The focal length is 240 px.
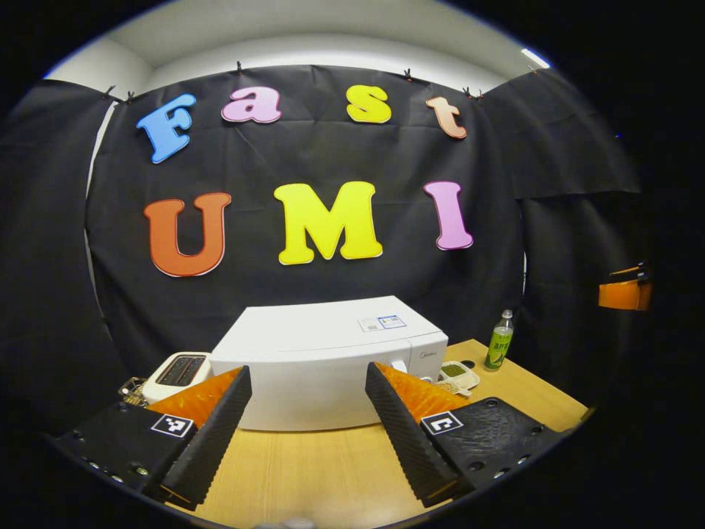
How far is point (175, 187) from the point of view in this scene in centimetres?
56.3

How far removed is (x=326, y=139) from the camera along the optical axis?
0.73 meters

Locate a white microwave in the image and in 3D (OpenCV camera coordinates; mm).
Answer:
[313, 367], at (-51, 173, 312)

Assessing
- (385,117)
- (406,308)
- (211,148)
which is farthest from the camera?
(385,117)

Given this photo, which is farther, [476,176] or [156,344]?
[476,176]

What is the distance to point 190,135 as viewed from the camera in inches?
22.19

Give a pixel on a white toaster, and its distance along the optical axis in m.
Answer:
(178,371), 0.325 m

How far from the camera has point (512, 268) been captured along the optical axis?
0.80 meters

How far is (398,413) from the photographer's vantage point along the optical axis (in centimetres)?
9.0

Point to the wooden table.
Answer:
[313, 470]

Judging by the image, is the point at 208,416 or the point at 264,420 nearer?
the point at 208,416

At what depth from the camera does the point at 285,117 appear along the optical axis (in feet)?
2.24

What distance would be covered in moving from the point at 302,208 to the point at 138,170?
632mm

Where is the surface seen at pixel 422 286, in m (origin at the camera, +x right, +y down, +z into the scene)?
(0.254, 0.089, 0.813)

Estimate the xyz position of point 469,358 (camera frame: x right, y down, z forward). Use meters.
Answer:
(0.380, 0.321, 0.615)

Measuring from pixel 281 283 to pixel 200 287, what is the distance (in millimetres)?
261

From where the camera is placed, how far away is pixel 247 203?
2.179 feet

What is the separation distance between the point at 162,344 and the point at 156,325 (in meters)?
0.08

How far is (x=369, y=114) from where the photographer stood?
2.521ft

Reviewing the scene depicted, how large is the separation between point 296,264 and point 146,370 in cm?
73.8
